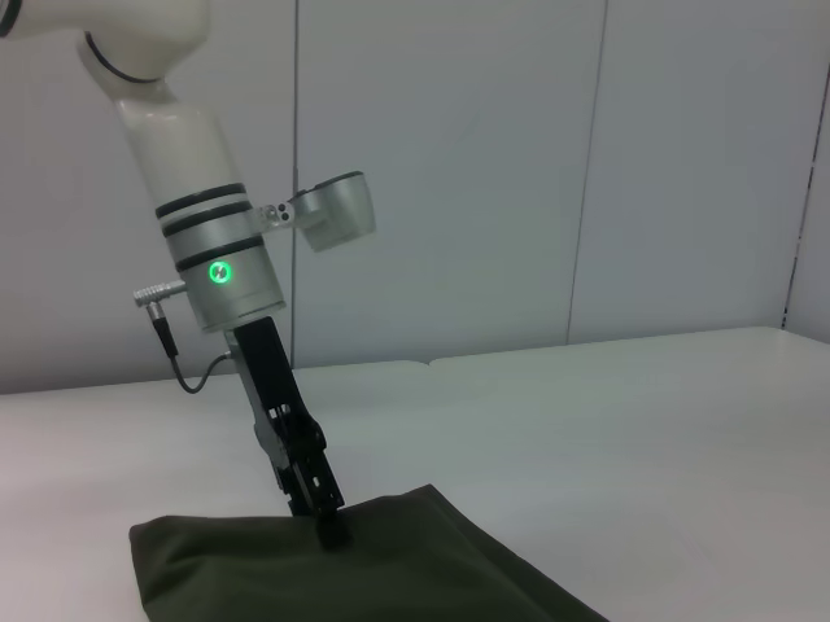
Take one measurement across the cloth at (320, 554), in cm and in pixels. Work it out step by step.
Real size ≈ 24.8 cm
Edge pixels: (132, 554), (515, 554)
Size in pixels = 515 - 132 = 383 px
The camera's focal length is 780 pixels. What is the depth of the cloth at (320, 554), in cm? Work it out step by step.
Distance from the camera = focal length · real size / size in pixels = 780 · 24.8 / 383 = 50.5 cm
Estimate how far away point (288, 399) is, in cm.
50.8
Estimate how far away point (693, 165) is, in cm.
108.3
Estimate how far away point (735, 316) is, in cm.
119.4
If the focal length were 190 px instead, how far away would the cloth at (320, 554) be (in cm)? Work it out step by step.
Distance from the camera = focal length · real size / size in pixels = 190 · 24.8 / 383 = 12.3 cm
